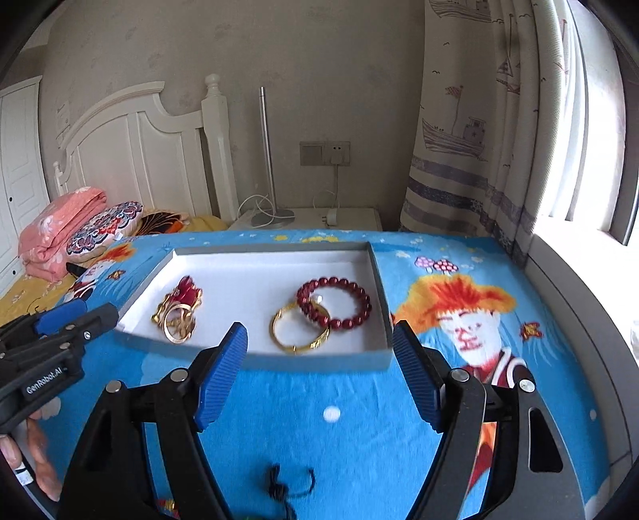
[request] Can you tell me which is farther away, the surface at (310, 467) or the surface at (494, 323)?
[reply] The surface at (494, 323).
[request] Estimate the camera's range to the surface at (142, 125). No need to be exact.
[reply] 71 cm.
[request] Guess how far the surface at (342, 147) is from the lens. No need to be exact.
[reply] 78 cm.
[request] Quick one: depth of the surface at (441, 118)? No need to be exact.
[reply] 44 cm.
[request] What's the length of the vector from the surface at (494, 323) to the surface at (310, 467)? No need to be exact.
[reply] 23 cm.
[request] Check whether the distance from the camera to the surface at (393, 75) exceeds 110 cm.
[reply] No.
